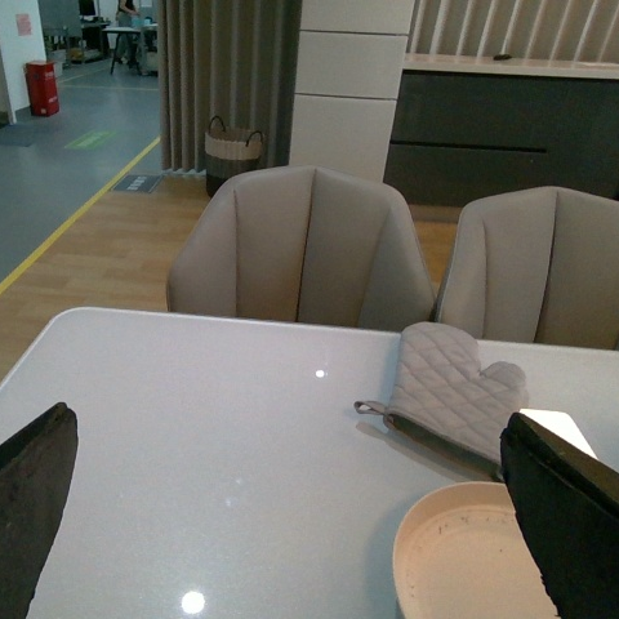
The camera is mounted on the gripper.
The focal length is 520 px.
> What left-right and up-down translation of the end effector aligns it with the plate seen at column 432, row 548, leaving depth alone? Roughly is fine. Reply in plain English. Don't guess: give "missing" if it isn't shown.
164 millimeters to the right and 337 millimeters down in the gripper's frame.
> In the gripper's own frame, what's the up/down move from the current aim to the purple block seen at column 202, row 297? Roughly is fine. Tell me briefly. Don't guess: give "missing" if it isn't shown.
missing
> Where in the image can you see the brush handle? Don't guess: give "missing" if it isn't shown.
missing
